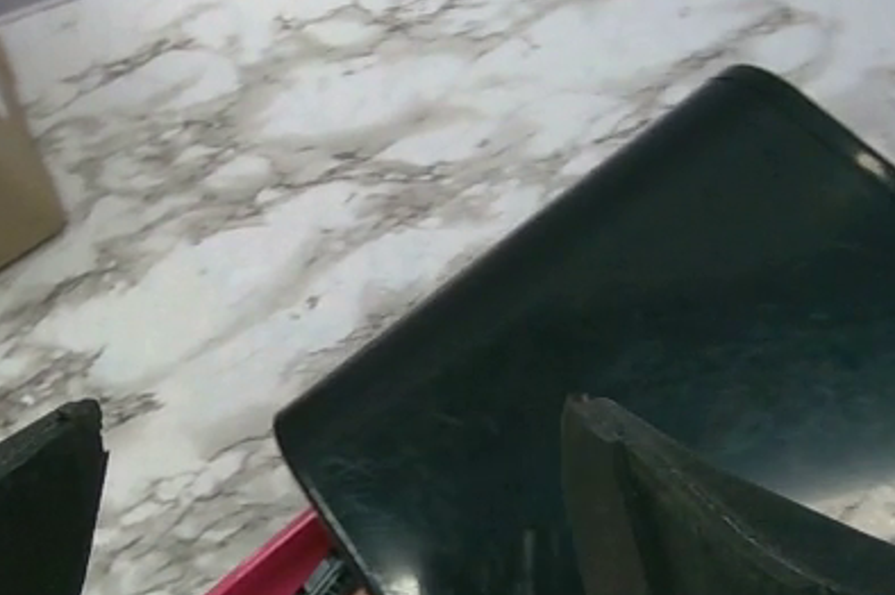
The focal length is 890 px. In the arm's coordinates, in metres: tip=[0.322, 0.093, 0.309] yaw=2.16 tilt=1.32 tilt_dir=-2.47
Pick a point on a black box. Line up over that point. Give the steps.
Black box: pixel (728, 280)
Spot straight below the gripper: (474, 540)
Gap right in the image ≈ 0.077 m
Gap up in the image ≈ 0.066 m
Image right, in the arm's axes = (cos(yaw), sin(yaw)) = (cos(2.16), sin(2.16)) = (-0.556, 0.831)
Image up, in the arm's axes = (-sin(yaw), cos(yaw)) = (-0.831, -0.556)
Move = gap right · image right + gap up · image up = 0.077 · (-0.556, 0.831) + 0.066 · (-0.831, -0.556) = (-0.098, 0.027) m
New position = tip + move = (0.322, 0.093) + (-0.098, 0.027) = (0.224, 0.120) m
Distance to move = √((-0.098)² + 0.027²) = 0.102 m
Lined up to begin with (within 0.02 m)? 0.102 ≥ 0.02, so no
